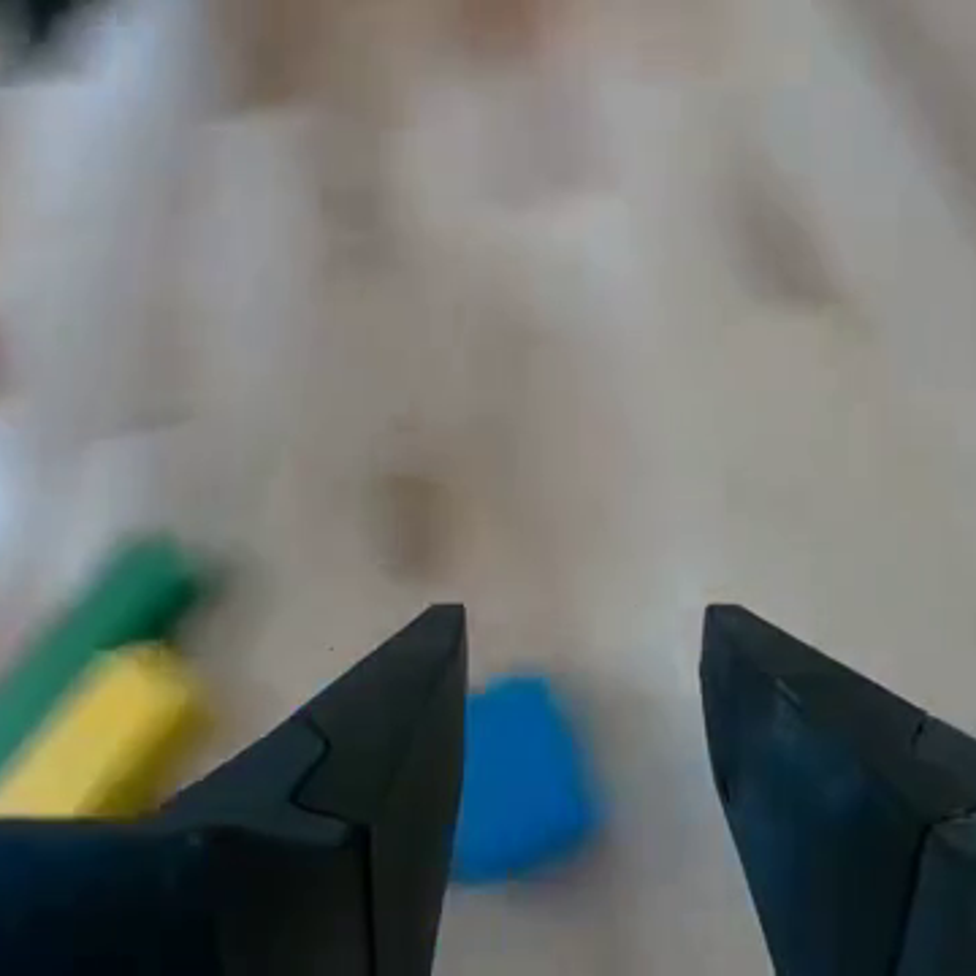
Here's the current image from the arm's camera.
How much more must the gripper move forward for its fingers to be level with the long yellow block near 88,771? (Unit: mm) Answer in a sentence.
The remaining forward travel before the fingers are even with the long yellow block near 88,771 is 65 millimetres.
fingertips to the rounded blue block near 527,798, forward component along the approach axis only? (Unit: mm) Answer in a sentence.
Counting only the direction the gripper points, the rounded blue block near 527,798 is ahead of the jaw tips by 33 millimetres.
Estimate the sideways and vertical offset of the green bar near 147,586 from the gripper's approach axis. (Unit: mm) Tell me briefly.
Shift 101 millimetres left and 40 millimetres down.
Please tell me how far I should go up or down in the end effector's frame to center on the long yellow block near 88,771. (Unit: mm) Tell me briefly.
Move the gripper 69 millimetres down.
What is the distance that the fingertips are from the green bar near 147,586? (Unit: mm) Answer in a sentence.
The distance separating the green bar near 147,586 from the fingertips is 147 millimetres.
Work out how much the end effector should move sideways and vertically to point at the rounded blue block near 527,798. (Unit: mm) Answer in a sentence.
For the TCP to aim directly at the rounded blue block near 527,798, the required in-plane correction is 8 millimetres left and 50 millimetres down.
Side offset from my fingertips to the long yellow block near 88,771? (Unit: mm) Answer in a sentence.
In the left-right direction, the long yellow block near 88,771 is displaced from the claw by 105 millimetres left.
